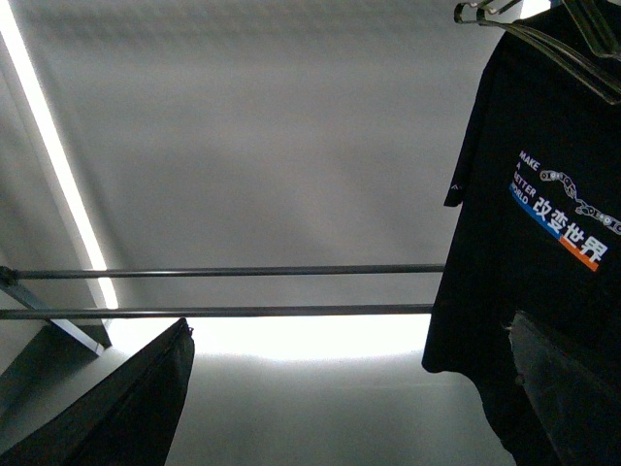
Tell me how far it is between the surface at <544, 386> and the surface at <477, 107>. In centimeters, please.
About 65 cm.

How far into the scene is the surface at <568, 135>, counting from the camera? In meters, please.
About 0.53 m.

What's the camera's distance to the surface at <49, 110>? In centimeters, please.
The camera is 130 cm from the surface at <49, 110>.

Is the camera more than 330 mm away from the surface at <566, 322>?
Yes.

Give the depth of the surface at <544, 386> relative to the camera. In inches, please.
It's about 3 in away.

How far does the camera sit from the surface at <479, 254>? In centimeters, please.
About 75 cm from the camera.

